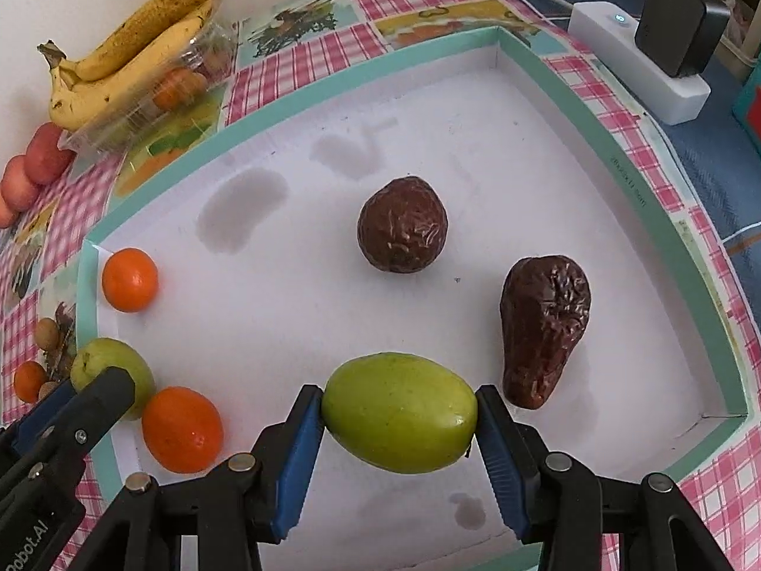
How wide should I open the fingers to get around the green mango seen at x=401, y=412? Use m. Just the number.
0.049
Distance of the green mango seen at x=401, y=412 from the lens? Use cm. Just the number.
10.0
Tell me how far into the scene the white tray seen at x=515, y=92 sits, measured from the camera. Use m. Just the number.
0.171
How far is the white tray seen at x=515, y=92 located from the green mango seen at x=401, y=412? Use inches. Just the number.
7.0
